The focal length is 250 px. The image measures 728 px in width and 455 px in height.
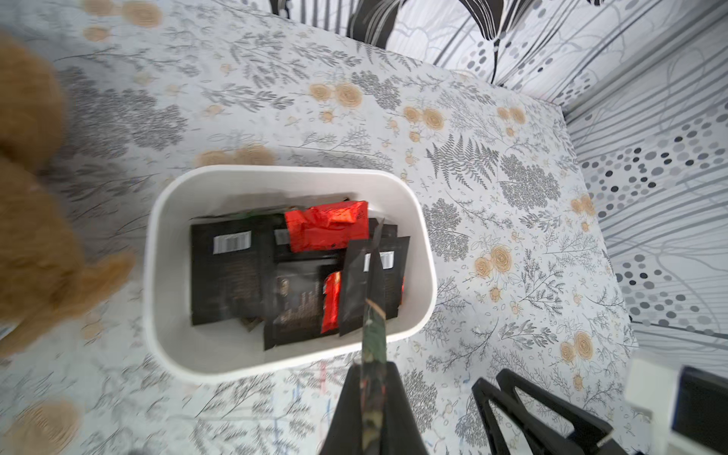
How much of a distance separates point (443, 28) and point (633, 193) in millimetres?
480

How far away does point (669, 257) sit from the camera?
18.16 inches

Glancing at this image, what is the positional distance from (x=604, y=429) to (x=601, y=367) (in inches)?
11.18

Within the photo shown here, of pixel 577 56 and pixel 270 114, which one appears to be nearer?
pixel 270 114

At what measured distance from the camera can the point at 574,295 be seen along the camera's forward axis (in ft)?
1.382

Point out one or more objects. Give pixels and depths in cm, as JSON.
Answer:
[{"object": "box", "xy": [157, 236], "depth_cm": 19.1}, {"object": "dark tea bag", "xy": [373, 335], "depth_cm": 8.5}]

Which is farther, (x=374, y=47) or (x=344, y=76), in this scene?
(x=374, y=47)

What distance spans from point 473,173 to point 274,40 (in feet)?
1.154

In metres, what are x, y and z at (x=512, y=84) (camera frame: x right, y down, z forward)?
(0.301, -0.281, 0.529)

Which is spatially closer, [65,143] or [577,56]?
[65,143]

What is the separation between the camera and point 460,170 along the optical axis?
41.2 centimetres

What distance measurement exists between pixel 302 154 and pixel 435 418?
33.2 centimetres

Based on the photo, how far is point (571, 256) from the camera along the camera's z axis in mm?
446

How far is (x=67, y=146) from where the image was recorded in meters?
0.243

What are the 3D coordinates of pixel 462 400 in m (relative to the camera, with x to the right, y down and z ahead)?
(0.113, 0.191, 0.305)

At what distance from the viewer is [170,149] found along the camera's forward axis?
0.273 m

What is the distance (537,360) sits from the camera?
35.8 cm

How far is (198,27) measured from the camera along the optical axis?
1.069 feet
